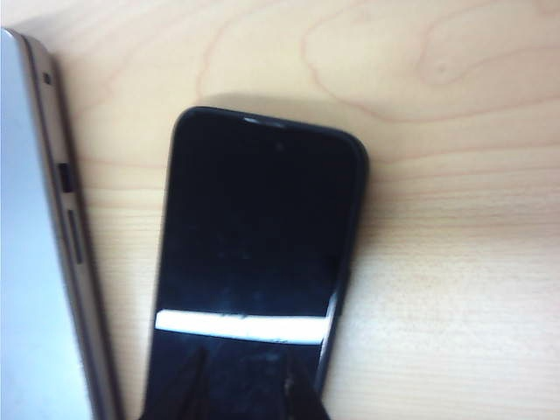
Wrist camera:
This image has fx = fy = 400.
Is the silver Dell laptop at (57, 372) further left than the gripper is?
yes
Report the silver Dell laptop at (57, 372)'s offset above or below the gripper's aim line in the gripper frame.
Down: 8.6 cm.
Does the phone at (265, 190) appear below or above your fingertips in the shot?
Above.
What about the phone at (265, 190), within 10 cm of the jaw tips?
yes
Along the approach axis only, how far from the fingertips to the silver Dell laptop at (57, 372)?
5.8 cm.
